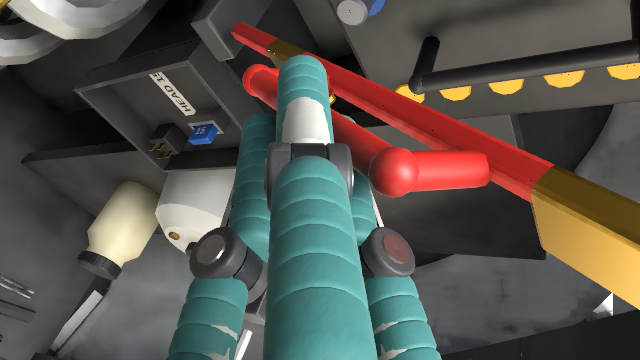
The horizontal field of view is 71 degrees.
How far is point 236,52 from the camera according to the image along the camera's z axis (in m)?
0.275

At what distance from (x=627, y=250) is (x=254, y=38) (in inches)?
7.68

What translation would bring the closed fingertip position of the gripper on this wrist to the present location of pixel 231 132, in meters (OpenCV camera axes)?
(-0.092, -0.039, 0.359)

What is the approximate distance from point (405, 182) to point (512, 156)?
0.033 m

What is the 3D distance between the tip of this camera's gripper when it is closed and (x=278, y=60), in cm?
9.6

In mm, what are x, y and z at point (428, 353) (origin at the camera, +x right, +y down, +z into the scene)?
(23, 36, 93)

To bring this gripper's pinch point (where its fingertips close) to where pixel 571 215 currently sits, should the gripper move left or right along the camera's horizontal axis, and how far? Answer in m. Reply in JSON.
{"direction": "right", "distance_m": 0.061}

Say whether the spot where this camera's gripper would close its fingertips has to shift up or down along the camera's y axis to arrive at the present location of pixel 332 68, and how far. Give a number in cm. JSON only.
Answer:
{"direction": "up", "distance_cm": 3.2}

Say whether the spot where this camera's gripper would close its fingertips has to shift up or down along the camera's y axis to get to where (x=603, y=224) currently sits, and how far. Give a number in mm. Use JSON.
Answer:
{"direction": "down", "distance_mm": 22}

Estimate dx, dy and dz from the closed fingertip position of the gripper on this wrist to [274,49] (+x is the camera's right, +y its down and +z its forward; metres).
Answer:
(-0.017, -0.050, 0.085)

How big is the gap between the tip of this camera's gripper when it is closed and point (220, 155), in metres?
0.398

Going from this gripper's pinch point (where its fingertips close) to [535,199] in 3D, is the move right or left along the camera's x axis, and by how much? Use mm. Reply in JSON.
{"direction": "right", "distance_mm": 57}

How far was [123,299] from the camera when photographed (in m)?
1.100

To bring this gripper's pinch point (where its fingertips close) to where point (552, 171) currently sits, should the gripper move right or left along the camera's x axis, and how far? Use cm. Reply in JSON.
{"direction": "right", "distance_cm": 6.0}

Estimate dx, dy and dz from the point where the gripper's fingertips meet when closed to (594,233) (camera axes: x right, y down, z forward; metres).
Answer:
(0.064, 0.025, -0.035)

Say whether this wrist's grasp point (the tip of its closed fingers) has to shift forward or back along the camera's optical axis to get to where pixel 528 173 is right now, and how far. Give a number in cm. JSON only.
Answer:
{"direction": "back", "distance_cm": 2.3}

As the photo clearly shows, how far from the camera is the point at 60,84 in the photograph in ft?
2.742

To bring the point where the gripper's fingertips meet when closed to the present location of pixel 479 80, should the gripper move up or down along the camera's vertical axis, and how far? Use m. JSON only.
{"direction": "up", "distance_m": 0.036}

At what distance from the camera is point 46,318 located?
899 millimetres
